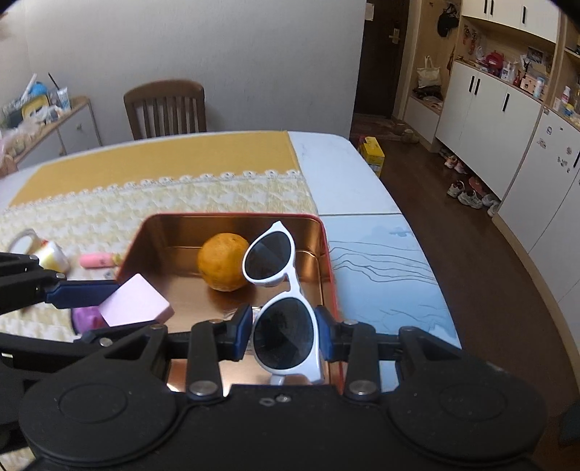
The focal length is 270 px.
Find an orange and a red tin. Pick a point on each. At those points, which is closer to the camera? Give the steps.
Orange: at (224, 262), depth ≈ 22.6 cm
Red tin: at (311, 273), depth ≈ 28.1 cm
Depths: 22.6 < 28.1
Closer: orange
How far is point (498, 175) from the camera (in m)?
1.420
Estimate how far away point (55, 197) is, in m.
0.384
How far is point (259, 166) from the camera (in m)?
0.435
